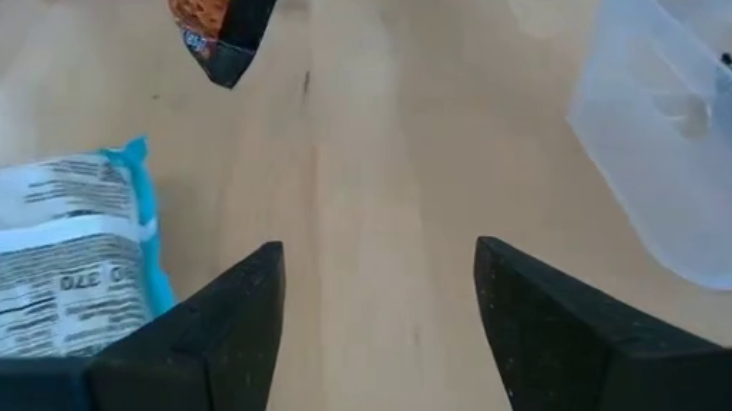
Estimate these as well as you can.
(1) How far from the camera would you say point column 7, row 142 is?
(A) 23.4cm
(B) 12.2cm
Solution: (A)
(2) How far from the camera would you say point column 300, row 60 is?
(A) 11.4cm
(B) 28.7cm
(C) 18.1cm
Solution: (B)
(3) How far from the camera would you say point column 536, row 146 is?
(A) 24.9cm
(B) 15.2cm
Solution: (A)
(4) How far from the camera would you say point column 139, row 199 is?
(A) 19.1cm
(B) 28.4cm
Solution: (A)
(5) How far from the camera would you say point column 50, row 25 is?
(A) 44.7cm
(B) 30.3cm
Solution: (B)
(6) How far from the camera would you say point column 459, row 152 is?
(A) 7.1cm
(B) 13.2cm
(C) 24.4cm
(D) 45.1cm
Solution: (C)
